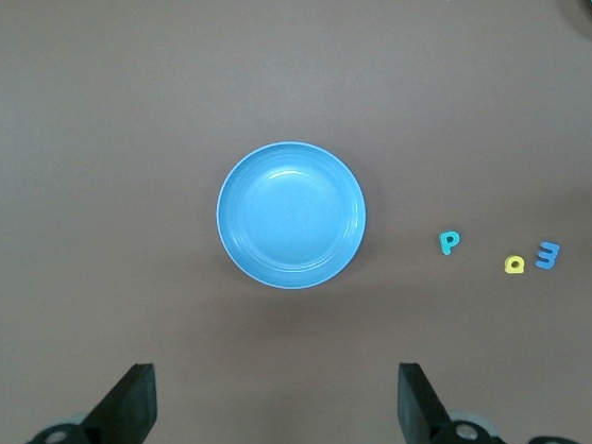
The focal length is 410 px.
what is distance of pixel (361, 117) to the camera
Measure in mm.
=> around 548 mm
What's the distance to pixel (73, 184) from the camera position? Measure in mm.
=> around 575 mm
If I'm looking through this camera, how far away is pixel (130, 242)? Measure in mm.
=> around 585 mm
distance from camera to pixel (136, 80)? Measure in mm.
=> around 550 mm
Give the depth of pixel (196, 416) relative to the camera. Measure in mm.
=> around 623 mm
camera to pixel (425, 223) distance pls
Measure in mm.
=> around 567 mm
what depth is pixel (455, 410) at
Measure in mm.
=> around 607 mm
